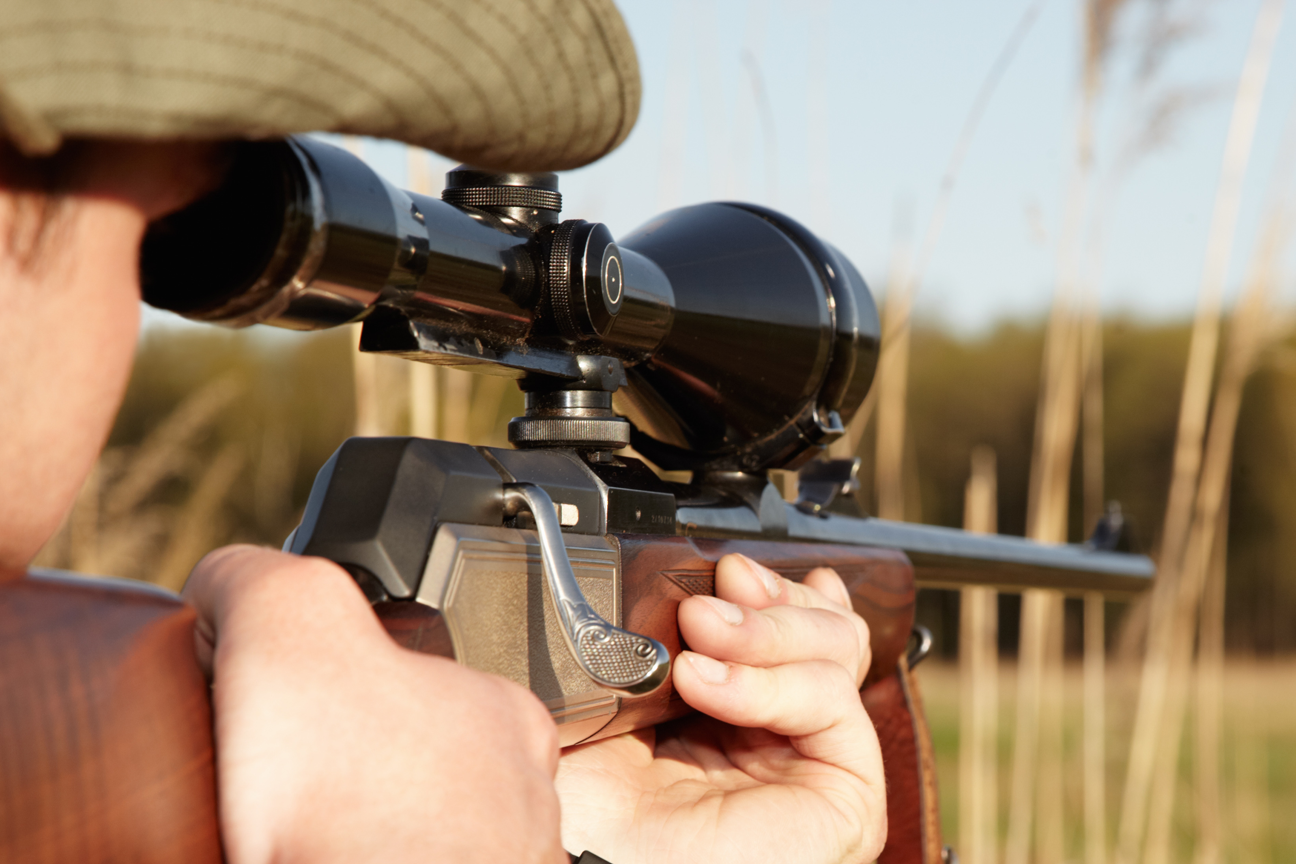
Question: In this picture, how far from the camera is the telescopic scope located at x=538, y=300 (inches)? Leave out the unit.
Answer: 20.7

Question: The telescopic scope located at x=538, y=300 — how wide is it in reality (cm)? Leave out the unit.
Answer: 7.0

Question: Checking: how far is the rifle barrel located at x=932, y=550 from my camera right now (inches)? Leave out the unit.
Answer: 28.5

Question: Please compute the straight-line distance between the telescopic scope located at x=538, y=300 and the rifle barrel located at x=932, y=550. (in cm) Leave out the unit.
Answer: 23.1

